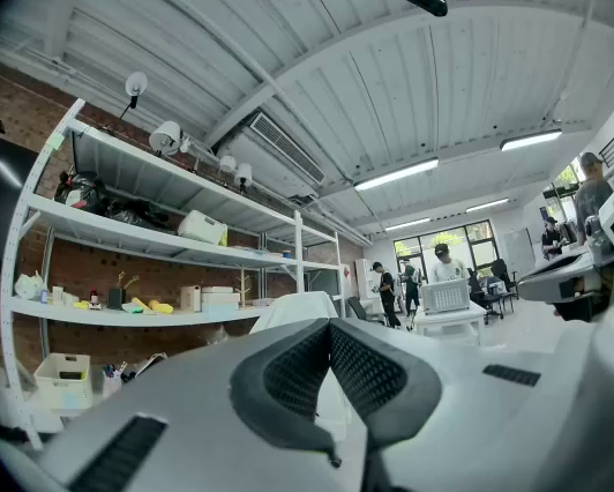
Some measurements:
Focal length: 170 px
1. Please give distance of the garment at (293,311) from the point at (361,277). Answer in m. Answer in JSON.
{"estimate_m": 4.65}
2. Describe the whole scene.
A wide-angle view from a gripper shows a bright room with a white metal ceiling and strip lights. White shelves against a brick wall on the left hold bags, boxes and small items. Several people stand farther back and to the right, one of them by a white table with a pale basket on it.
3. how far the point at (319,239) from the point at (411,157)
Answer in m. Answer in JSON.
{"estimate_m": 1.86}
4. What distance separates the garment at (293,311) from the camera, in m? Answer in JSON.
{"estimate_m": 0.55}
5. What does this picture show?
It shows a gripper with dark, textured fingers in a workshop-like room with white shelving and several people.
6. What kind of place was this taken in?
It was taken indoors in a workshop or lab-like room.
